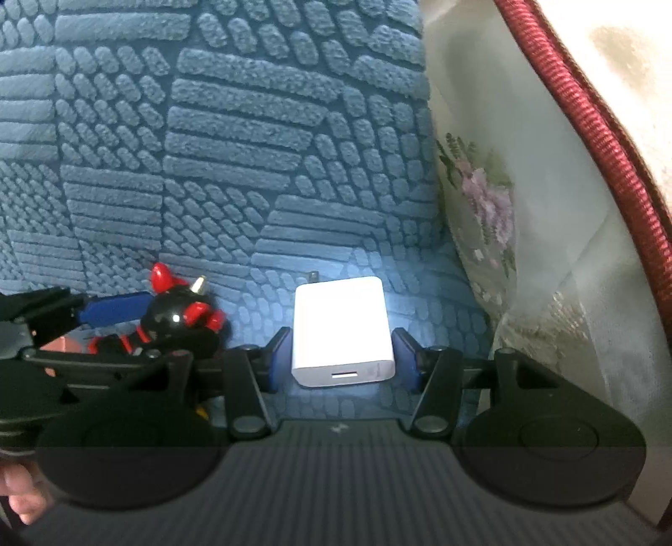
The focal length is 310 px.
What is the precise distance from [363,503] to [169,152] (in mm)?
150

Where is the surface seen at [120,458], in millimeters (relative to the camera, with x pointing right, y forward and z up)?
(-42, 39, -38)

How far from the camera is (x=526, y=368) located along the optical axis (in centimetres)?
7.4

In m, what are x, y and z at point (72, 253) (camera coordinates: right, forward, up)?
(-0.190, 0.160, 0.005)

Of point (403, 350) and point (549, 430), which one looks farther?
point (403, 350)

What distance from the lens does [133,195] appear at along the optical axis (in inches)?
5.48

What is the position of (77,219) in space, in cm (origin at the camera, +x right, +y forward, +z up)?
(-16.4, 14.2, 2.5)

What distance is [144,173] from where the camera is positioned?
131 millimetres

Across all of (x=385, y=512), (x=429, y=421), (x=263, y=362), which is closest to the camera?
(x=385, y=512)

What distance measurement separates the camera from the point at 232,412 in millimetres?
61

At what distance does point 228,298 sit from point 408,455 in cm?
18.1

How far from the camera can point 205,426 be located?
0.054 m

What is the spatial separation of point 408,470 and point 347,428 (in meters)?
0.016

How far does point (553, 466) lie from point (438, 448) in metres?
0.024

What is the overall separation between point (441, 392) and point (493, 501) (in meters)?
0.035

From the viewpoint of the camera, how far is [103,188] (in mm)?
131

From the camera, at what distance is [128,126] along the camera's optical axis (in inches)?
4.33

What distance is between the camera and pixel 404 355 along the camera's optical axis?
11.2 cm

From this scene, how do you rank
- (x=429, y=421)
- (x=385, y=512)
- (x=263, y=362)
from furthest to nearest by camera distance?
(x=263, y=362)
(x=429, y=421)
(x=385, y=512)

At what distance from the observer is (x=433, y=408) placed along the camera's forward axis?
0.063 m

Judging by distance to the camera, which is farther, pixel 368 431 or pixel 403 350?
pixel 403 350

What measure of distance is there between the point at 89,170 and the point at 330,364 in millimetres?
157
